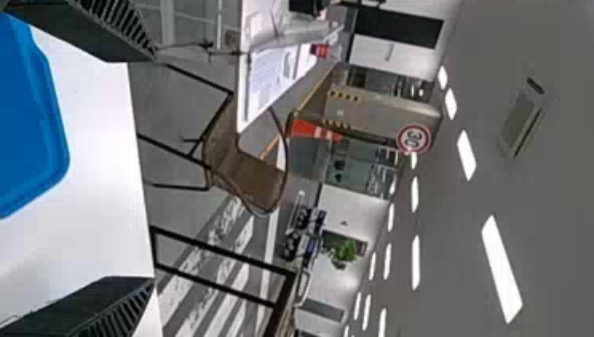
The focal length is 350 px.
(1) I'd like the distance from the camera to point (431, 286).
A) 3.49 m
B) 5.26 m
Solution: B
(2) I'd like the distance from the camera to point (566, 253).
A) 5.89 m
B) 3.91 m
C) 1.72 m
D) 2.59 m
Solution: D
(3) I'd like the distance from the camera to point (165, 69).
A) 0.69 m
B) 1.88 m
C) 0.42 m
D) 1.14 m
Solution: B
